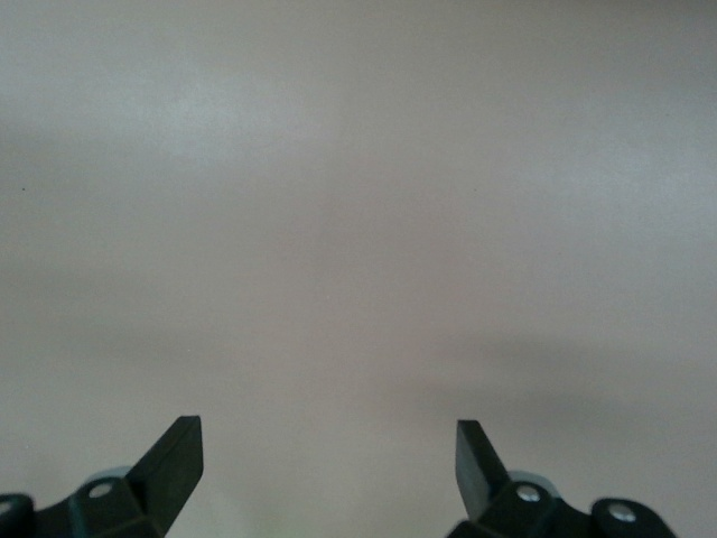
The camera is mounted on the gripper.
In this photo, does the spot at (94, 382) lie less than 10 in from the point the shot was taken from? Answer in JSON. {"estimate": false}
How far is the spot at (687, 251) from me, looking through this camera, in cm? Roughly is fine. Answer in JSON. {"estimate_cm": 52}
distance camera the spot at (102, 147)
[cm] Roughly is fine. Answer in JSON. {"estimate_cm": 53}
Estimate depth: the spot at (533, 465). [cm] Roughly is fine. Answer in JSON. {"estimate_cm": 56}
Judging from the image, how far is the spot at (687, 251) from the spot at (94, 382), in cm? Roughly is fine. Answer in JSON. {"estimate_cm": 77}
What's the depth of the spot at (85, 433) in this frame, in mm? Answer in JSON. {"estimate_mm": 583}
